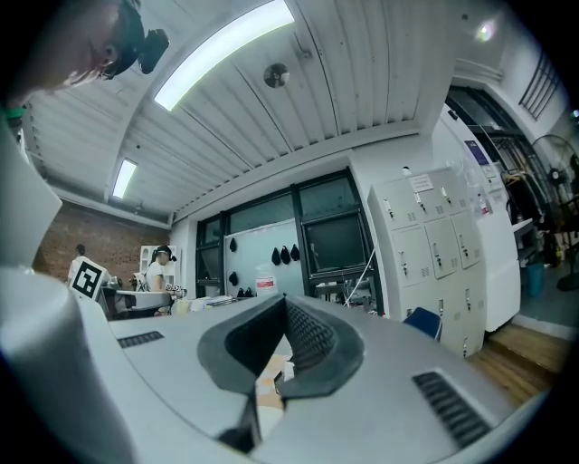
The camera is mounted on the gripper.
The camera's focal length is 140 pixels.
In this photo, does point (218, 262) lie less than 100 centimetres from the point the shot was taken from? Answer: No.
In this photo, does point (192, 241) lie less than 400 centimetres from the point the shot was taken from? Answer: Yes.
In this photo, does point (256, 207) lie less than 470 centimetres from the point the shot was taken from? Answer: Yes.
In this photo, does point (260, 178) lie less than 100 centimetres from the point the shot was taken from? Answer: No.
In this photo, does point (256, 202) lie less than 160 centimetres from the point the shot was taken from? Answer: No.
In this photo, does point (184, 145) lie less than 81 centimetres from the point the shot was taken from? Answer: No.
